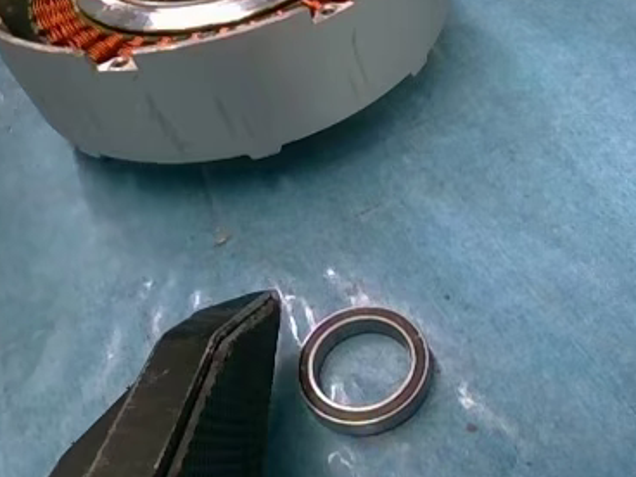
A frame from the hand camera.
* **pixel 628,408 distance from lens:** 93 millimetres
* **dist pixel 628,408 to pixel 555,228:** 34 millimetres
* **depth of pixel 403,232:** 121 millimetres
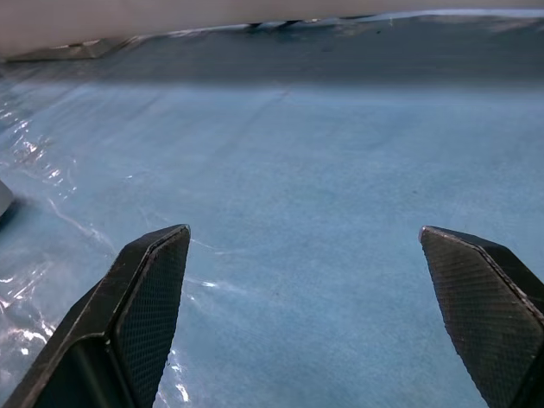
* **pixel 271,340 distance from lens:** 163 millimetres
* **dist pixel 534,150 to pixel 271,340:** 199 millimetres
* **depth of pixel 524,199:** 187 millimetres
